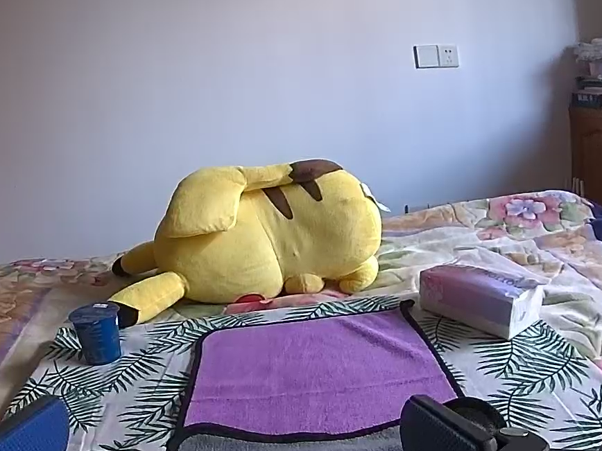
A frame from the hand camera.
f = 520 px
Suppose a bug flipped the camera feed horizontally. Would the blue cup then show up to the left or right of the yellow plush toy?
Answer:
Right
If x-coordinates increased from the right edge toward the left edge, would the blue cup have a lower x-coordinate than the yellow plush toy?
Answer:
No
